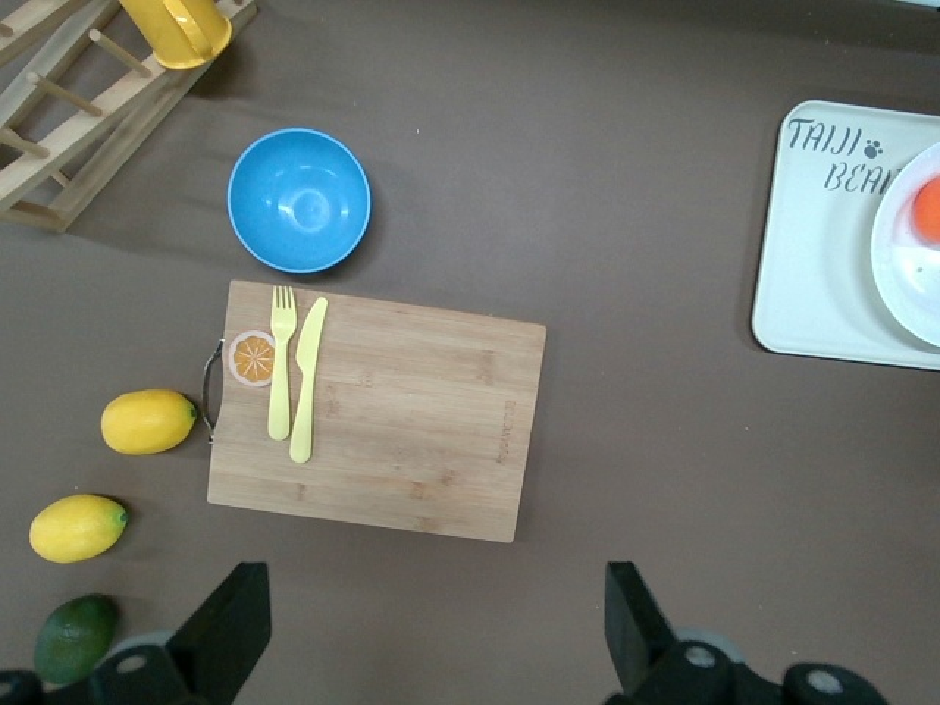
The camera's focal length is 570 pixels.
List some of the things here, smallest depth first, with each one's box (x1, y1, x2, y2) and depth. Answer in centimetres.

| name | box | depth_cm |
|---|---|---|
| yellow lemon | [101, 389, 198, 455] | 55.3 |
| yellow lemon | [29, 494, 128, 563] | 55.9 |
| green avocado | [34, 593, 119, 684] | 57.2 |
| blue bowl | [228, 128, 370, 273] | 57.4 |
| wooden rack | [0, 0, 257, 232] | 57.5 |
| yellow fork | [267, 286, 297, 441] | 57.9 |
| yellow knife | [289, 297, 328, 463] | 58.3 |
| wooden cutting board | [209, 281, 546, 542] | 59.6 |
| white tray | [752, 101, 940, 369] | 61.1 |
| white plate | [871, 144, 940, 347] | 61.1 |

